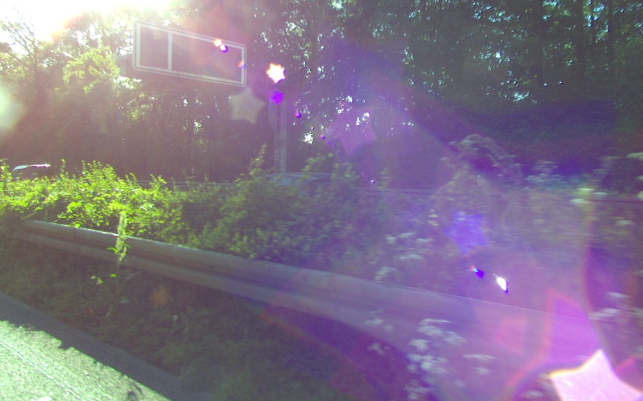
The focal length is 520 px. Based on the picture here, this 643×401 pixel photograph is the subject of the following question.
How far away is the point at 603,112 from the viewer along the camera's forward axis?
16950 mm

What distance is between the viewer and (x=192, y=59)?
2245cm

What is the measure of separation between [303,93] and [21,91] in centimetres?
4760

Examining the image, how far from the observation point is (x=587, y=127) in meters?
17.1

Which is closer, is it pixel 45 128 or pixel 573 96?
pixel 573 96

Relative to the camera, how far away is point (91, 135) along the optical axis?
42.5 metres

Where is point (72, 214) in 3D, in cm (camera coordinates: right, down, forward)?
(-325, 17, 708)

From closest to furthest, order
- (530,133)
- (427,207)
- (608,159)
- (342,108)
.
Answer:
(427,207) → (608,159) → (530,133) → (342,108)

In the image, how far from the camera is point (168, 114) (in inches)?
1647

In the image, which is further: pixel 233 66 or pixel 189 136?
pixel 189 136

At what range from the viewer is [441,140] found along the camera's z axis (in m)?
21.5

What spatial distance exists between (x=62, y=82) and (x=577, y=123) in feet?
187

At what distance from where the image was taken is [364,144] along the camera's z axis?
939 inches

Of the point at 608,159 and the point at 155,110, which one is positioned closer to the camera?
the point at 608,159

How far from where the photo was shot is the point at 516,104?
19.7 m

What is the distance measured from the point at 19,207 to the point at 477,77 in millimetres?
19037

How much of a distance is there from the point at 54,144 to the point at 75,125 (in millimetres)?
2611

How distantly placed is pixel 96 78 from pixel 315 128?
96.1 feet

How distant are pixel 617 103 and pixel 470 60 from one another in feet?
30.5

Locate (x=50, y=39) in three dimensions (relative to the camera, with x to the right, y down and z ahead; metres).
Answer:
(-33.48, -19.41, 65.05)

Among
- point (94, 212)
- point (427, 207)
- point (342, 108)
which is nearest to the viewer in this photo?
point (427, 207)

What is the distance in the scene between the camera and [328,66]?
76.2 ft

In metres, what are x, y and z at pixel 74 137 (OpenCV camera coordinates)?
(-21.45, -5.42, 46.41)
